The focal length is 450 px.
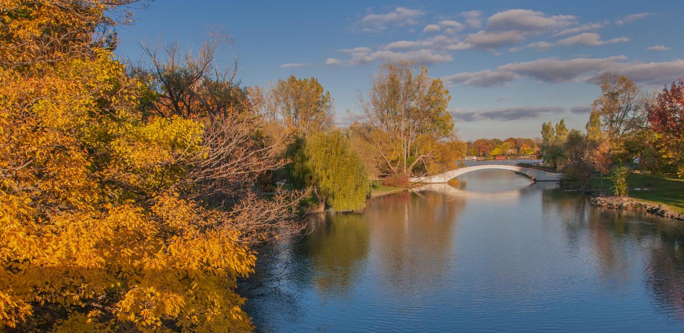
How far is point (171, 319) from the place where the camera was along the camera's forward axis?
37.3 feet

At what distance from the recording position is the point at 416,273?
19.6 meters

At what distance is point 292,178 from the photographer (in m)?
34.2

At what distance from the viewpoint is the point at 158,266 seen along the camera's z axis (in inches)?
334

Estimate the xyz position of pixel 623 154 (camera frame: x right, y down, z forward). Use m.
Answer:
(26.36, -1.13, 42.24)

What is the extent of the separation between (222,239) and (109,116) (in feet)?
13.3

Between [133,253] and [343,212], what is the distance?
27.3m

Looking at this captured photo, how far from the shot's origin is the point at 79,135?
30.4 feet

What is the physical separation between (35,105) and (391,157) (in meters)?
51.5

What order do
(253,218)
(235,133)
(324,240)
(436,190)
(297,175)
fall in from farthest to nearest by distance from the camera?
(436,190) > (297,175) > (324,240) > (235,133) > (253,218)

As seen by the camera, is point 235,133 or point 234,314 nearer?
point 234,314

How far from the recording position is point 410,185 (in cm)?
5948

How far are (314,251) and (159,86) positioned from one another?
1204cm

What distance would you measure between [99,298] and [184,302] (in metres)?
2.14

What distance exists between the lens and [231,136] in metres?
15.6

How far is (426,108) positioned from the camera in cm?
5878

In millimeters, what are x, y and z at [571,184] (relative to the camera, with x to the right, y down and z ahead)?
(27719, 2138, 54508)

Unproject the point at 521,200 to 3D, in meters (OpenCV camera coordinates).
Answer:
(17.63, 3.33, 44.27)

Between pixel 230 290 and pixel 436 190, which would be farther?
pixel 436 190

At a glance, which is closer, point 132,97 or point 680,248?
point 132,97

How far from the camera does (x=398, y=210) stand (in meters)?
38.7

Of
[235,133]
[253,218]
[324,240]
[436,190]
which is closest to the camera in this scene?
[253,218]

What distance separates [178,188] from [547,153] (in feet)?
236
